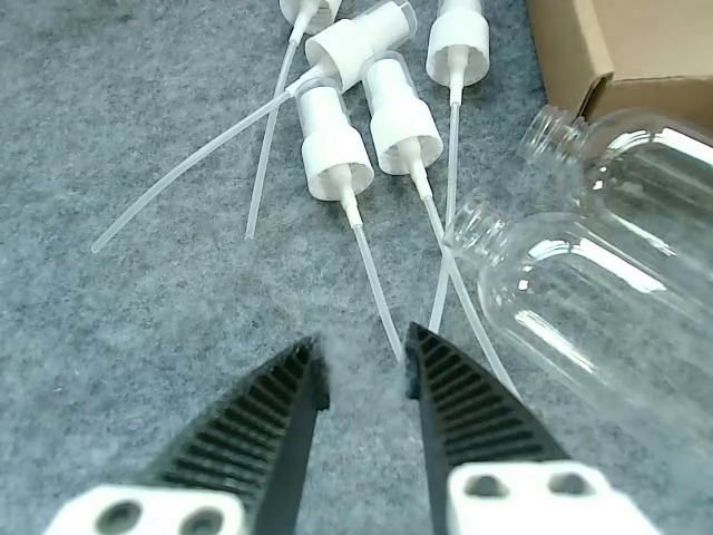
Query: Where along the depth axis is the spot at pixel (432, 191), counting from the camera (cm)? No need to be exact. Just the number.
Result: 18
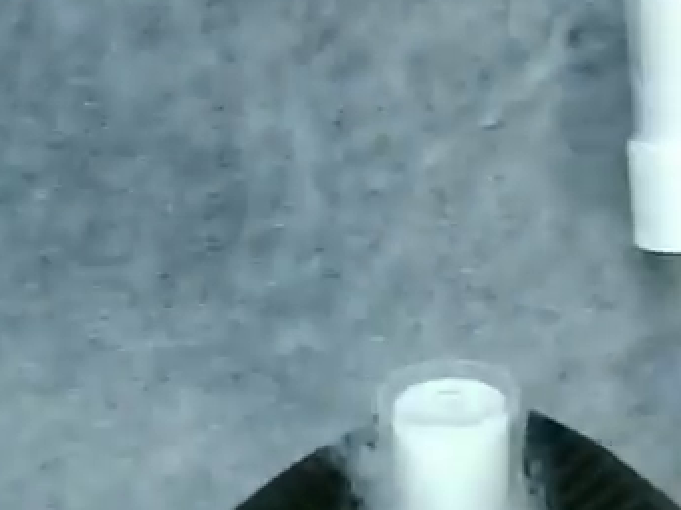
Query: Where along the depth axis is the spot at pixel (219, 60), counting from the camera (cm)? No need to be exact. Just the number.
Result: 15
